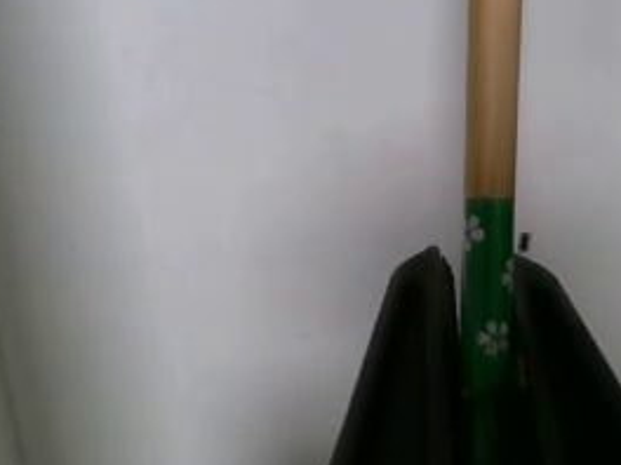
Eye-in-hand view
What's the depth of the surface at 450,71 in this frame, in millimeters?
approximately 172 mm
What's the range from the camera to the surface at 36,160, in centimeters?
approximately 18.5 cm
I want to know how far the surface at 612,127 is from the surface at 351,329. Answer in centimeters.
approximately 7.6 cm
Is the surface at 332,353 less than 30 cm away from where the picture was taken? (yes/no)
yes
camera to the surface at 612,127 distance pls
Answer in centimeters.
approximately 17.1 cm
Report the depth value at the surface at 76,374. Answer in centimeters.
approximately 18.7 cm
